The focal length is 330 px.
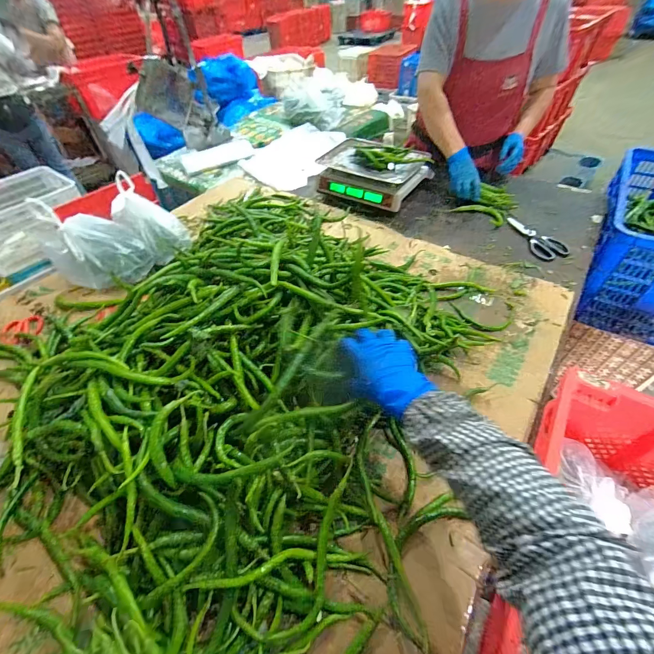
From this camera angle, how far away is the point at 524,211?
1.035 meters

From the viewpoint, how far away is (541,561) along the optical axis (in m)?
0.269

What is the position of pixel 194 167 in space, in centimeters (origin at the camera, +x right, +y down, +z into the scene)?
(-52.4, -63.0, 128.5)

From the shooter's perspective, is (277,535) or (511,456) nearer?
(511,456)

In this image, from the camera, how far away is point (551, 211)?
1.028 m

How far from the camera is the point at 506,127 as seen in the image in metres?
1.120

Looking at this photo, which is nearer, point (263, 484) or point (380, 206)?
point (263, 484)

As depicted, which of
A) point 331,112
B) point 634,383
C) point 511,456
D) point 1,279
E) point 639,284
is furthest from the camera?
point 1,279

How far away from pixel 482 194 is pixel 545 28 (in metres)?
0.491

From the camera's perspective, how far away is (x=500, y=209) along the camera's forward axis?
101.0 centimetres

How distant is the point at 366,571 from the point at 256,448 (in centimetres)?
22.2

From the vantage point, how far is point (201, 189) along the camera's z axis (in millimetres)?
1249

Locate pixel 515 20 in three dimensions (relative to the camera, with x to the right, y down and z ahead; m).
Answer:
(0.547, -0.891, 0.946)

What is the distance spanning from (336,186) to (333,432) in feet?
2.816

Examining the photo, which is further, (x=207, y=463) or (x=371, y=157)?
(x=371, y=157)

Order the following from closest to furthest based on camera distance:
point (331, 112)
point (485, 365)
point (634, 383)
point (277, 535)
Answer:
point (277, 535), point (485, 365), point (634, 383), point (331, 112)

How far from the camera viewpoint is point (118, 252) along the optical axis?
0.818m

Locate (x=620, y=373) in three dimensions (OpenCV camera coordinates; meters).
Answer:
(1.112, 0.178, 1.232)

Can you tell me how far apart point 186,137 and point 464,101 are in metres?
1.106

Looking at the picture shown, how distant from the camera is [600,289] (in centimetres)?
94.2

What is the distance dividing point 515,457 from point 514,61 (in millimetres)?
1256

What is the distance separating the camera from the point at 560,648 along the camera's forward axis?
0.707ft

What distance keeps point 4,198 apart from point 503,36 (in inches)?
99.48
